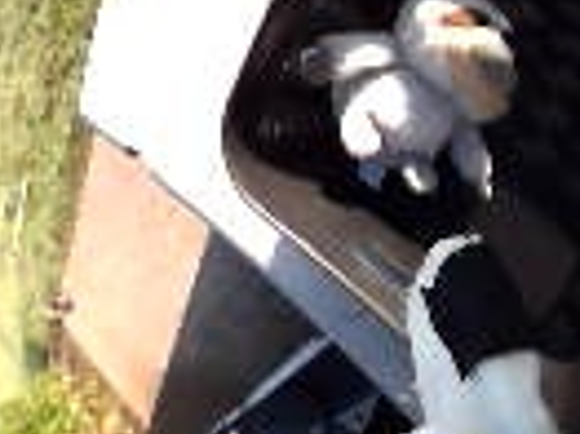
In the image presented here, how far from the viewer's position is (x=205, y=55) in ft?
1.101

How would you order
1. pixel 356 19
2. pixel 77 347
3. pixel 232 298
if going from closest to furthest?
pixel 356 19, pixel 232 298, pixel 77 347

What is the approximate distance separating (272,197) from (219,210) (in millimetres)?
207

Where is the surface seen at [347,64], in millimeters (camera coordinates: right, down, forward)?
(38, -89, 201)

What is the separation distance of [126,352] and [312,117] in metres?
1.601

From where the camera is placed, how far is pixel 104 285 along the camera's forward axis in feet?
4.511

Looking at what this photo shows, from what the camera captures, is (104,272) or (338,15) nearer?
(338,15)

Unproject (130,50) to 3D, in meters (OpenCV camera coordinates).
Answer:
(-0.179, -0.215, 0.372)

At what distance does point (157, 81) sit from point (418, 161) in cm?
29.4

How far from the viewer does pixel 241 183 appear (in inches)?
6.61

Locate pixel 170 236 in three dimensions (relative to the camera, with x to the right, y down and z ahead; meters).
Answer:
(-0.411, 0.063, 1.132)

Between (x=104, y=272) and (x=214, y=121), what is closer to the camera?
(x=214, y=121)

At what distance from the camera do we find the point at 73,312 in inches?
61.76

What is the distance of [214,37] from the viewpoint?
0.327m

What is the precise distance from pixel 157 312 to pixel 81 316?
0.661 m

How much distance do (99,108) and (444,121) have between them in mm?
413

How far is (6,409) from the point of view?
4.076ft

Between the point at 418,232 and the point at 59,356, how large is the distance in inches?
95.79

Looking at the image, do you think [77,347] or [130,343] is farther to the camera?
[77,347]

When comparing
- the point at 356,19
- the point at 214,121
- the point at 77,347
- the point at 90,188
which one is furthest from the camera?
the point at 77,347

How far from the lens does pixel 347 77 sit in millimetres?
210

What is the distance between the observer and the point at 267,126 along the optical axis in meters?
0.204

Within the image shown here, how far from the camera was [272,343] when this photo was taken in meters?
1.038
